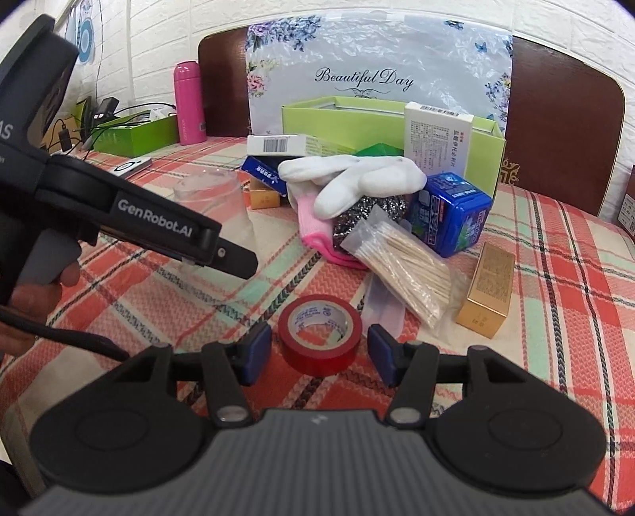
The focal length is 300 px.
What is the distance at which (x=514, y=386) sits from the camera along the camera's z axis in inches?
2.29

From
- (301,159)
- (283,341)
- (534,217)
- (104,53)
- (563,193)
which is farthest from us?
(104,53)

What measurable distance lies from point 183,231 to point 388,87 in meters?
0.431

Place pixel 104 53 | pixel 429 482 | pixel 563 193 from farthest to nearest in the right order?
pixel 104 53, pixel 563 193, pixel 429 482

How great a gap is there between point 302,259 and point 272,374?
0.345ft

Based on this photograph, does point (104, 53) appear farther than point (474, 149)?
Yes

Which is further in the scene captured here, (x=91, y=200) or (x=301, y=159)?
(x=301, y=159)

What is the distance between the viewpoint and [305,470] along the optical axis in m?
0.041

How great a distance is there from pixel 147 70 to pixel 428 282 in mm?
941

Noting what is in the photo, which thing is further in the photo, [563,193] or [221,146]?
[221,146]

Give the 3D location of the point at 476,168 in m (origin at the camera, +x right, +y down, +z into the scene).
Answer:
(0.170, -0.097, 0.274)

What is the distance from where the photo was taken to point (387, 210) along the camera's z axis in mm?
209

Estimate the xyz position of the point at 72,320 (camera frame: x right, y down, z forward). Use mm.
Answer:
(-195, 49, 169)

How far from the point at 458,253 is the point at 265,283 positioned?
16.9 cm

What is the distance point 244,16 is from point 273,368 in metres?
0.655

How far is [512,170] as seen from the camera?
1.244ft

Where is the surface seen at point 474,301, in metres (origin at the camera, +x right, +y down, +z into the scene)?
(0.098, 0.027, 0.166)

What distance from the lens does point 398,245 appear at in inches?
7.60

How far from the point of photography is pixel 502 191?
348mm

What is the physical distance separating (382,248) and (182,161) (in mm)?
412

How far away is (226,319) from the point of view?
0.183 metres

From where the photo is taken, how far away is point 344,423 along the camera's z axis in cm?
5.5

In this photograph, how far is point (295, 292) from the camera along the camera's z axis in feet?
0.671
